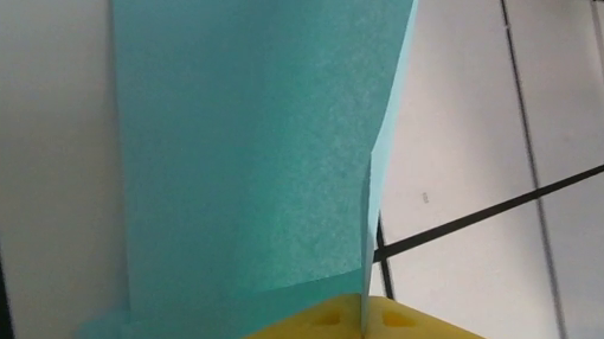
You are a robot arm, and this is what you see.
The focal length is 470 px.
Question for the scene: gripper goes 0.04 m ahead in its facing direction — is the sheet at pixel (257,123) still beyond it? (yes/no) yes
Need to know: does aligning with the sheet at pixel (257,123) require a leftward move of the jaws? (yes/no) yes
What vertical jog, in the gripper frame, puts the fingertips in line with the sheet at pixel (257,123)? 0.020 m up
